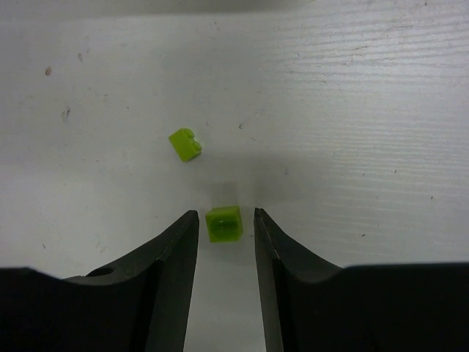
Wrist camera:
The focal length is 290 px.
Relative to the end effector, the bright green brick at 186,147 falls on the left.
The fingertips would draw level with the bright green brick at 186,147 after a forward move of 3.1 cm.
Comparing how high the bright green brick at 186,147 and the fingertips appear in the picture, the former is higher.
